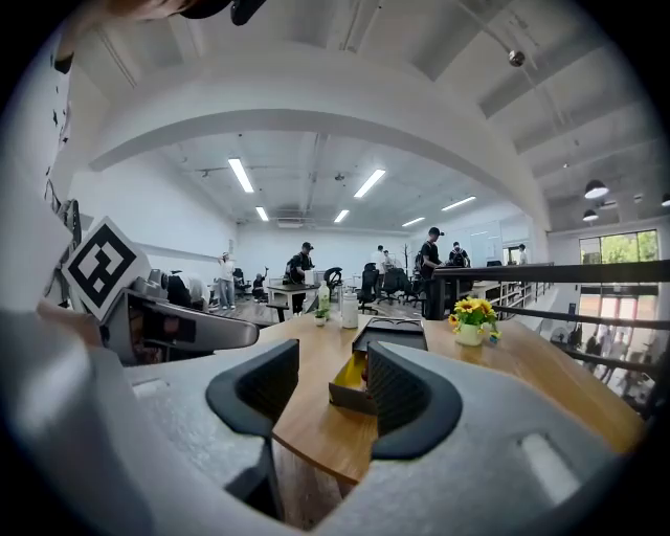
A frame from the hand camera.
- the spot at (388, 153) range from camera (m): 2.92
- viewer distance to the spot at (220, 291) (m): 3.94
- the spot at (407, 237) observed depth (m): 6.03
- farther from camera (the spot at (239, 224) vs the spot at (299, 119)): spot at (239, 224)
